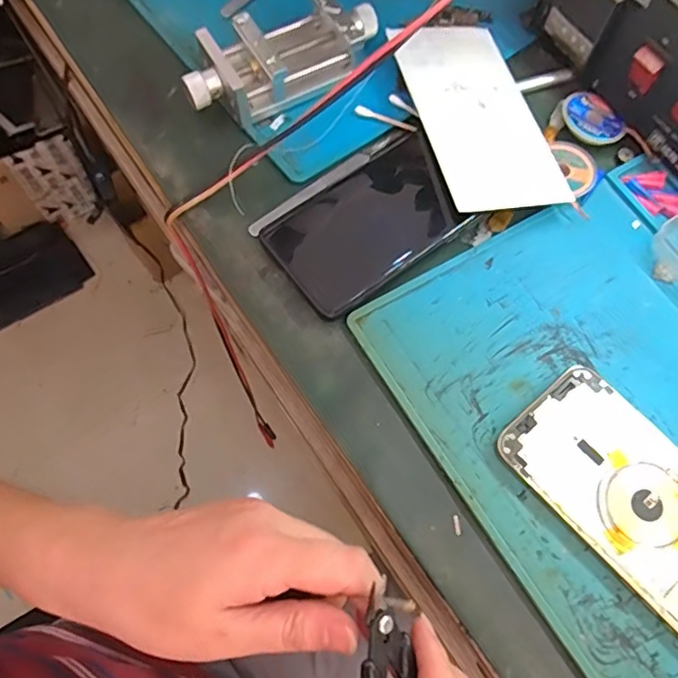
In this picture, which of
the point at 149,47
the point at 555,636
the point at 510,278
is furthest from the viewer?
the point at 149,47

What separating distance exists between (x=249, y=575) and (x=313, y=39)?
36.2 cm

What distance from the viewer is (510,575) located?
28.6 centimetres

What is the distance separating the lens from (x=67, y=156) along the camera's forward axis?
1150mm

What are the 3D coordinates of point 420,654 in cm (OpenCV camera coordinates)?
(3.5, 13.5, 22.7)

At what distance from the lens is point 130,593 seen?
23.1cm

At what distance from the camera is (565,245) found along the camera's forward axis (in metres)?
0.371

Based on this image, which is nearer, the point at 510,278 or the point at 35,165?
the point at 510,278

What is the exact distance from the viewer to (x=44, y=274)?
47.87 inches

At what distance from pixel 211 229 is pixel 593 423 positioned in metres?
0.262

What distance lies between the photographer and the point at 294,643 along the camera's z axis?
22.8cm

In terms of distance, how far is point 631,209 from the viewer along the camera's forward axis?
381 mm

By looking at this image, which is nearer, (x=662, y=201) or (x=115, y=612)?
(x=115, y=612)

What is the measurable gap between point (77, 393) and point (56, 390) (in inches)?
1.61

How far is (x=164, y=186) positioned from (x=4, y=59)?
1.132 m

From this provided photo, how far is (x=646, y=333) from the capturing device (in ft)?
1.124

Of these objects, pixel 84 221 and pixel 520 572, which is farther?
pixel 84 221

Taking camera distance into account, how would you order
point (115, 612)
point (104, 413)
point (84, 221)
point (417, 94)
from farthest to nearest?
point (84, 221) > point (104, 413) > point (417, 94) > point (115, 612)

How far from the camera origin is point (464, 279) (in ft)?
1.180

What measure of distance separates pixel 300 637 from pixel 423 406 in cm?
14.5

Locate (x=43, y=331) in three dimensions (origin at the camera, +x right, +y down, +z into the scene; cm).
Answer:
(-59.9, -0.8, 118.4)

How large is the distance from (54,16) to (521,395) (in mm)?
428

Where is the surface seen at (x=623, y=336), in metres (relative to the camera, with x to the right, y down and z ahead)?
(0.173, 0.000, 0.342)
